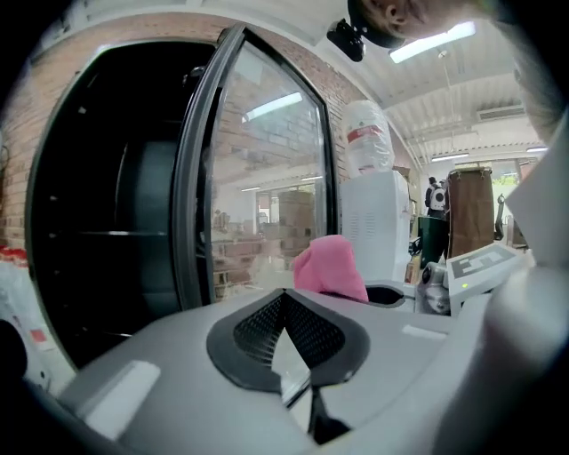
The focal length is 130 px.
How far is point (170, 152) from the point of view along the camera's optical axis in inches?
13.93

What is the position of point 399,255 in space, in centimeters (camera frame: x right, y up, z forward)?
(49.5, -13.3, 46.4)

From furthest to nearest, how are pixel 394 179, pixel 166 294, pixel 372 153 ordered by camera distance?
pixel 372 153, pixel 394 179, pixel 166 294

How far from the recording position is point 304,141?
31.0 cm

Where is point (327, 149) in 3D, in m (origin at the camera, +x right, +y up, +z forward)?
(0.128, 0.221, 0.355)

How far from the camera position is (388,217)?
47.2 centimetres

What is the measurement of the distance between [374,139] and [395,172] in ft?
0.691

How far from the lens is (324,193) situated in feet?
1.158

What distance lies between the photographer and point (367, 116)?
517mm

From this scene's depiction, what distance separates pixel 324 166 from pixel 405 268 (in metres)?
0.651

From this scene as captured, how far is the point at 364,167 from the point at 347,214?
25.0cm

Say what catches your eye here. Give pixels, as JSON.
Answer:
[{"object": "cloth", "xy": [329, 266]}, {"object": "fridge", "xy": [107, 222]}]

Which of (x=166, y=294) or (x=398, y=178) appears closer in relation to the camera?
(x=166, y=294)

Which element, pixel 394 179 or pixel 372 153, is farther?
pixel 372 153

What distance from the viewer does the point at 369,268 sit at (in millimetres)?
539

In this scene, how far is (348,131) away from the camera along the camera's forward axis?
60.4cm

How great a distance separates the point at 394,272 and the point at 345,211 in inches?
14.14

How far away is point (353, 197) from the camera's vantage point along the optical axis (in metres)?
0.602
